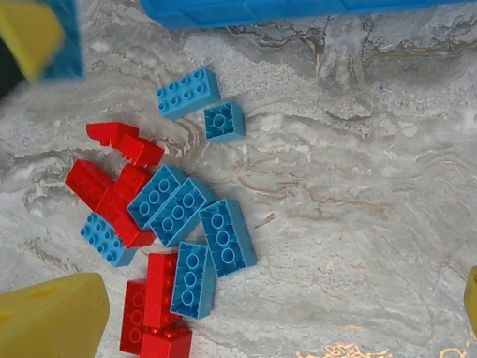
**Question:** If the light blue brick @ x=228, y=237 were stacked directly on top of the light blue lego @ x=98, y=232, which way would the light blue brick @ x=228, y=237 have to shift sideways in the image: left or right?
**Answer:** left

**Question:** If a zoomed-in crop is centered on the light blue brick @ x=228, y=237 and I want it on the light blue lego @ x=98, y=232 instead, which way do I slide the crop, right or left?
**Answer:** left

